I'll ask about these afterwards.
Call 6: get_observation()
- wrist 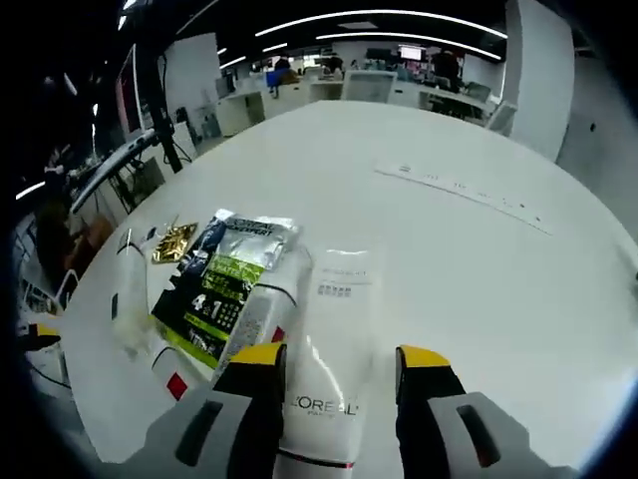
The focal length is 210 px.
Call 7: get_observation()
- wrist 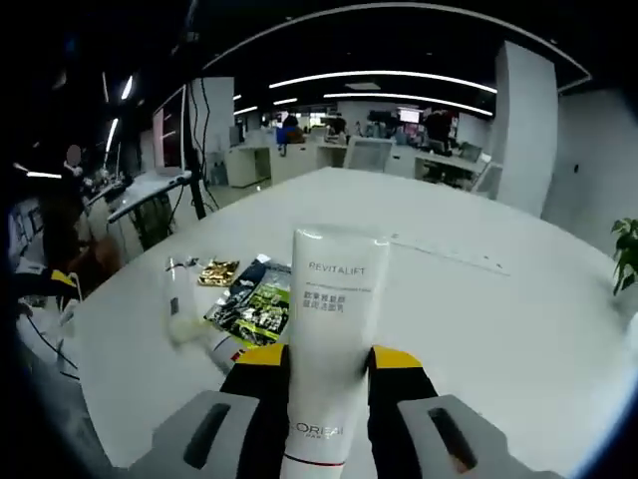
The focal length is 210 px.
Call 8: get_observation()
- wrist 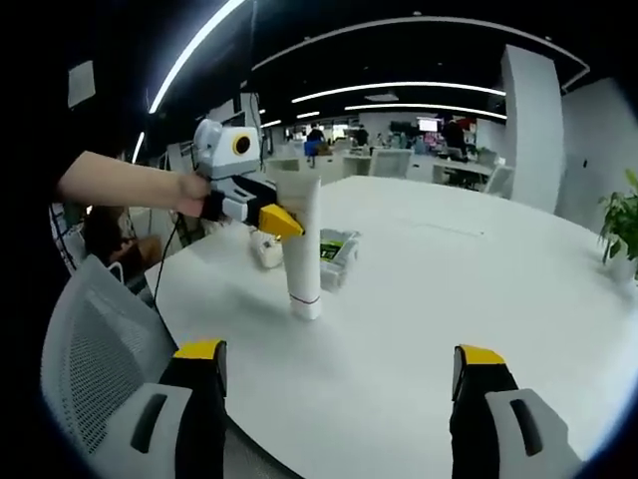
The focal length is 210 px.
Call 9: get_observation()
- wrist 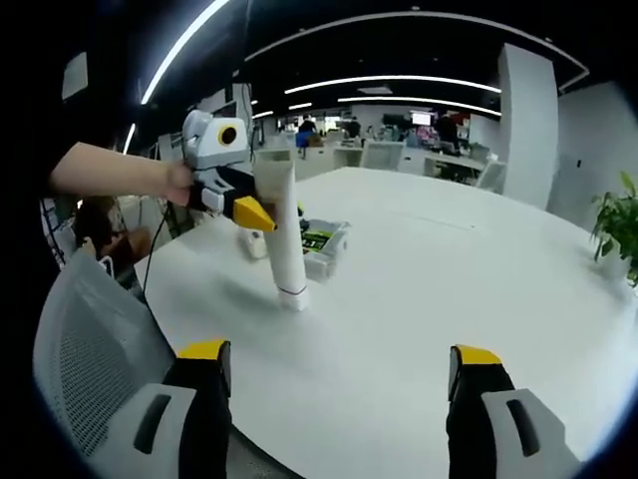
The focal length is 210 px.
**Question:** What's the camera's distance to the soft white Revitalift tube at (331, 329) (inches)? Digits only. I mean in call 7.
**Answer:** 3.3

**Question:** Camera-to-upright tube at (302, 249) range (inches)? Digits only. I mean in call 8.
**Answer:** 8.9

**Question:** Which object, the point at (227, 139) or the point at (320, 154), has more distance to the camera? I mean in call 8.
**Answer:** point at (320, 154)

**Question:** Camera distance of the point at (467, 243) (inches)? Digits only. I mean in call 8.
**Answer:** 16.8

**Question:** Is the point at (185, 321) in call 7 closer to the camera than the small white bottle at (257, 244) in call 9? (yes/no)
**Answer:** yes

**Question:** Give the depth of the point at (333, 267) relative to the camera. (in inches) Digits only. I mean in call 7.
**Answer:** 3.3

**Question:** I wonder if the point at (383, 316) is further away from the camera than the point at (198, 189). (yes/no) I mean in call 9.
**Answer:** yes

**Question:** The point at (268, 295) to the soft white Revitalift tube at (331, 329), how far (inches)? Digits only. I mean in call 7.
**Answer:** 7.9

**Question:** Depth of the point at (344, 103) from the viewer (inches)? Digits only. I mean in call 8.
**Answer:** 188.1

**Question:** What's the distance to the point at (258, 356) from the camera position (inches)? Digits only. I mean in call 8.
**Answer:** 8.8

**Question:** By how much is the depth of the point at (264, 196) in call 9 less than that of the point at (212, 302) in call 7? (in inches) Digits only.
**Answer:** 2.1

